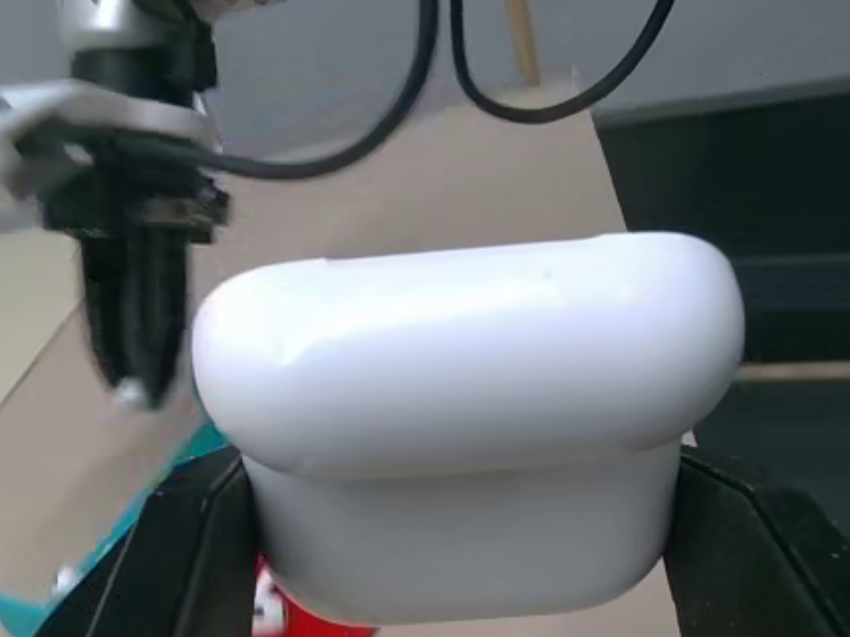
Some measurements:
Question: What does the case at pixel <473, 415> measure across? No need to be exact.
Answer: I'd say 4 centimetres.

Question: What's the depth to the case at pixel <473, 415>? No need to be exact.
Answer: I'd estimate 7 centimetres.

